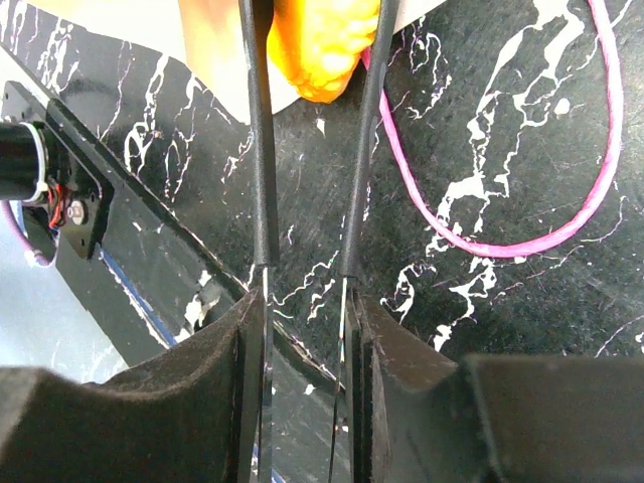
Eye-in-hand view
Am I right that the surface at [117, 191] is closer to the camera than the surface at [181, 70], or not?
no
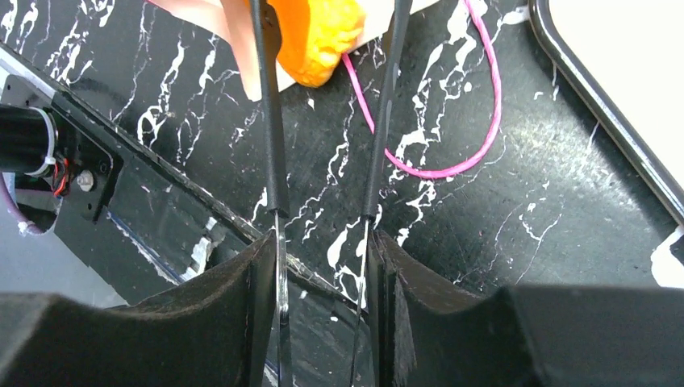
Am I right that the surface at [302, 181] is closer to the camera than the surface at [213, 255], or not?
yes
